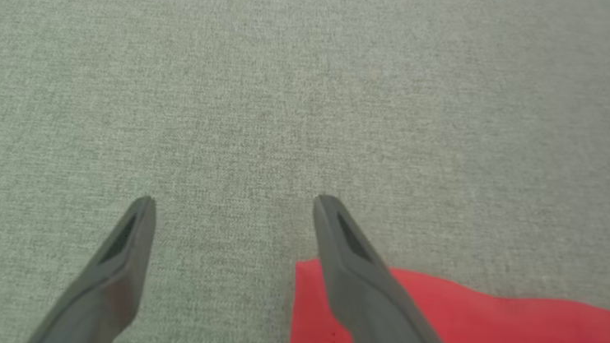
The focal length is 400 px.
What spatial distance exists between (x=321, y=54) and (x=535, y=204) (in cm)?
10.6

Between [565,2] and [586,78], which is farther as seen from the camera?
[565,2]

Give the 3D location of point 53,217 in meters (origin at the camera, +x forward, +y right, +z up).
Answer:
(0.131, -0.091, -0.016)

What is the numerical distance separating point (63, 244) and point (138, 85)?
7.6cm

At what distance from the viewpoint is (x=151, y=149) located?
0.151 m

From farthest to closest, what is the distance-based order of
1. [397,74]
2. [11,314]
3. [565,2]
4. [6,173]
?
1. [565,2]
2. [397,74]
3. [6,173]
4. [11,314]

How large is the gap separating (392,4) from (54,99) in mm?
171

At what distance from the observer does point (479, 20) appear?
22.3 centimetres

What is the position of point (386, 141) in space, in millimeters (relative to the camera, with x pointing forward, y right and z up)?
(169, 32, 12)

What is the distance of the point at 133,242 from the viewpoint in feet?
0.276

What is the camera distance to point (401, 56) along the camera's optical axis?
197 millimetres

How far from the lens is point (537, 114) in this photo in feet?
0.627

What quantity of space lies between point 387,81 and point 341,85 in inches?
0.82

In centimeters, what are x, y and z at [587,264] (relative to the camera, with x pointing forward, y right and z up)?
(15.7, 10.0, -3.4)

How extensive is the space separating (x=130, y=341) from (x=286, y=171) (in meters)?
0.082

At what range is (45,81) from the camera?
0.160 meters

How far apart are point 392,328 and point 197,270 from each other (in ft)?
0.256

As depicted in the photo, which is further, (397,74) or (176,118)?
(397,74)

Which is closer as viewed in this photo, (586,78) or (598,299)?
(598,299)

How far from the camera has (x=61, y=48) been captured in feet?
0.561

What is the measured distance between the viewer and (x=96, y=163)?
0.472 ft

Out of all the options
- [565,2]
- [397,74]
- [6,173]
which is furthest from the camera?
[565,2]

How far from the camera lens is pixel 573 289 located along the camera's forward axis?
152mm
